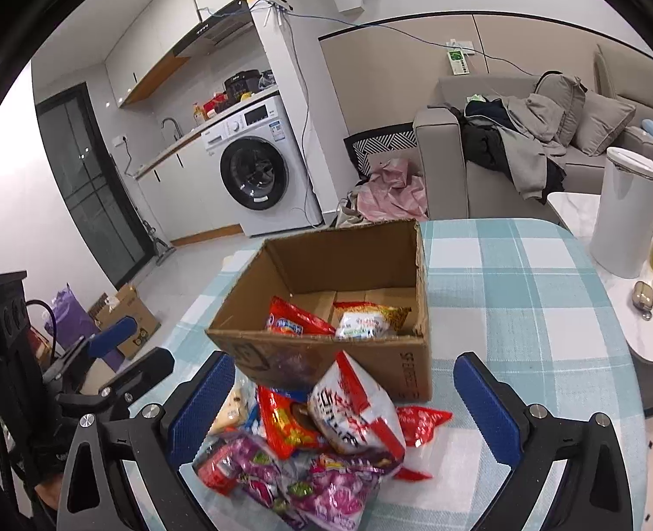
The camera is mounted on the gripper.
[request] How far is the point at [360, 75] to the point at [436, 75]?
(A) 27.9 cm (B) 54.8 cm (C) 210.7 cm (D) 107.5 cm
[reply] B
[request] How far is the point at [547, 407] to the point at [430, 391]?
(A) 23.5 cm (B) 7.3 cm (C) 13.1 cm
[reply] C
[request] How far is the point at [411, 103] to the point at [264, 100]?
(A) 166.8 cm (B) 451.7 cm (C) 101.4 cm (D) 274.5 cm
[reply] C
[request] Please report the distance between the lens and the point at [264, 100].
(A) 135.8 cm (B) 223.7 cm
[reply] A
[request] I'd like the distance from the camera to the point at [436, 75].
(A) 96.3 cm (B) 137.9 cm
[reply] B
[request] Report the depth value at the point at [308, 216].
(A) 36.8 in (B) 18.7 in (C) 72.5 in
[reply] C
